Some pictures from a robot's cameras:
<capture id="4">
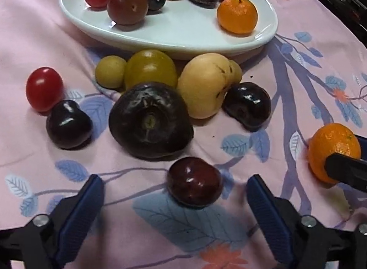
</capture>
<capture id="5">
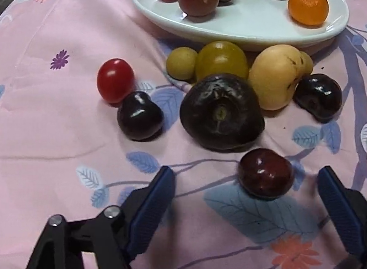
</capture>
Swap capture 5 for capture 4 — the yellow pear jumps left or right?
Left
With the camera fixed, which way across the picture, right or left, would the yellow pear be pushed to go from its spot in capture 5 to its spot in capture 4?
Left
